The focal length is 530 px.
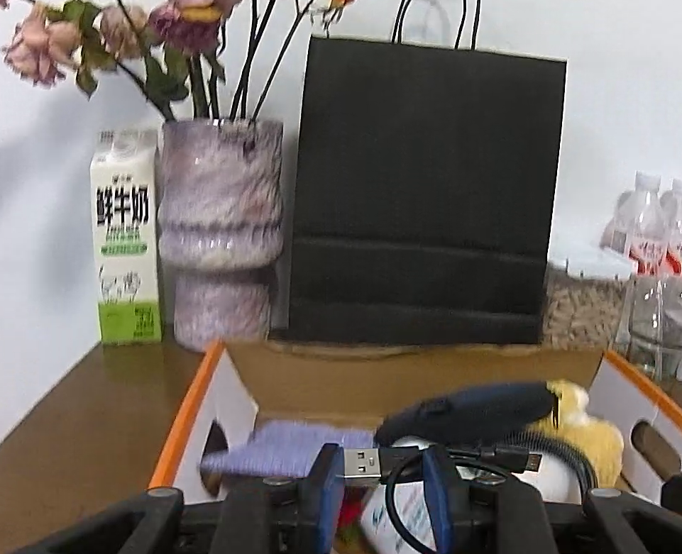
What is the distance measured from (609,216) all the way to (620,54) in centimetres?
21.3

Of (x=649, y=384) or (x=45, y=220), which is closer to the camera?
(x=649, y=384)

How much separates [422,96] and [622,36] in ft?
1.011

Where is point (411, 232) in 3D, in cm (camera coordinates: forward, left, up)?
(51.8, -6.9, 4.4)

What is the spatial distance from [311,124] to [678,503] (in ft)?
1.449

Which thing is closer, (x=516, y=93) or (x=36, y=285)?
(x=516, y=93)

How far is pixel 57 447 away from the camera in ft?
1.197

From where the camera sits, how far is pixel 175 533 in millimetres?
85

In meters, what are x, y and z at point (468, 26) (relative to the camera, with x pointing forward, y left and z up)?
(0.563, -0.142, 0.298)

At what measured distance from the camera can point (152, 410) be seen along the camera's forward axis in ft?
1.430

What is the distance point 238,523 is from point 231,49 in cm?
59.3

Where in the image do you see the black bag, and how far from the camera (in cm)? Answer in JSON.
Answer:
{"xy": [424, 194], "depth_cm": 50.9}

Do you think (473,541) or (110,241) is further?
(110,241)

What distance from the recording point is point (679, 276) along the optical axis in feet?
1.858

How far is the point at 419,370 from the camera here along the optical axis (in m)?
0.419

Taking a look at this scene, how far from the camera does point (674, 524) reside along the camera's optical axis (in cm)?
7.1

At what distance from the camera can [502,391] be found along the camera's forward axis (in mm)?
298

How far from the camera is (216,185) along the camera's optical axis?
1.622 feet
